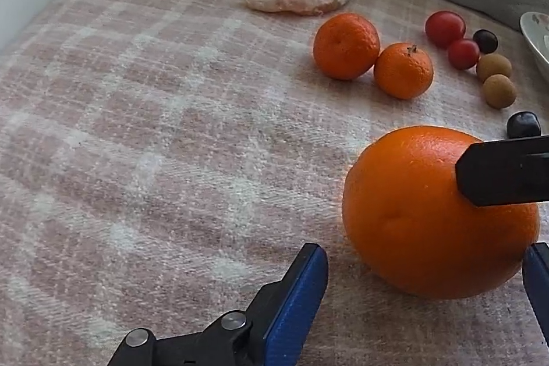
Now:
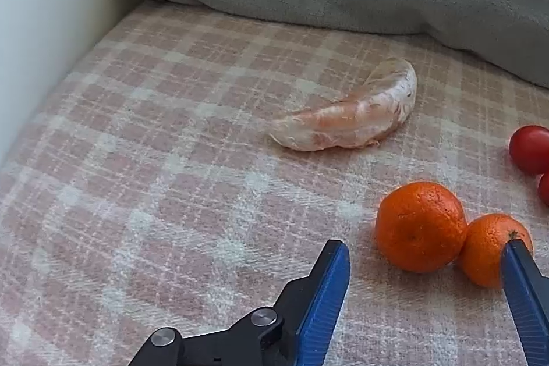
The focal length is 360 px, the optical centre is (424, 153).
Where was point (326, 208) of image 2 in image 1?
[279, 41]
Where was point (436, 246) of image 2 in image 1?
[355, 49]
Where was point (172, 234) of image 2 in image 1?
[164, 48]
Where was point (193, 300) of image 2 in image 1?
[172, 82]
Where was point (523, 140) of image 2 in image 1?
[436, 19]
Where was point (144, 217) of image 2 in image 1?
[144, 40]
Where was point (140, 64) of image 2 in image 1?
out of view
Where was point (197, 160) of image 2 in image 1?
[189, 13]
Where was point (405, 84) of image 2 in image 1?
out of view
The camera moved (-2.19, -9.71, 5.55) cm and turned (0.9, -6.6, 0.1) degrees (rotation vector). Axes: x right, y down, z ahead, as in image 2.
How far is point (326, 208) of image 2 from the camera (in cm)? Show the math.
In image 1: (279, 41)
Lens distortion: too large to triangulate
Depth ≈ 17.0 cm
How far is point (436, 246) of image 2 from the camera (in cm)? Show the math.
In image 1: (355, 49)
Lens distortion: small
With the camera's turn undone = (355, 49) rotated by (-0.9, 6.6, -0.1) degrees = (397, 57)
Disparity in y = 57 − 246 = -189 px
Pixels from centre = 57 − 153 = -96 px
Depth = (focal length × move down − pixels from centre × move ahead) / disparity = (360 × (-9.71) − (-96) × 5.55) / (-189) = (-3495.6 − (-532.8)) / (-189) = -2962.8 / (-189) = 15.7 cm
